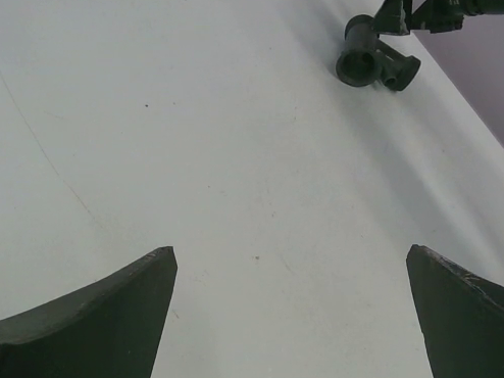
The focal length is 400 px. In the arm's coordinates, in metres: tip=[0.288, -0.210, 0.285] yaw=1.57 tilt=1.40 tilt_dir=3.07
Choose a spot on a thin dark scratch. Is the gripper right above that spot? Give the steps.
Thin dark scratch: pixel (13, 100)
Spot straight below the gripper: (187, 351)
Gap right in the picture: about -0.212 m
Gap up in the picture: about 0.238 m
Picture right, in the arm's axes = (cos(yaw), sin(yaw)) = (cos(1.57), sin(1.57)) = (0.001, 1.000)
Picture up, in the arm's axes = (-sin(yaw), cos(yaw)) = (-1.000, 0.001)
Move = gap right * picture right + gap up * picture up = -0.212 * (0.001, 1.000) + 0.238 * (-1.000, 0.001) = (-0.238, -0.212) m
Target = tip + move = (0.288, -0.210) + (-0.238, -0.212) = (0.050, -0.422) m
Length of the move = sqrt((-0.238)^2 + (-0.212)^2) = 0.319 m
Lined up (within 0.02 m)? 0.319 >= 0.02, so no
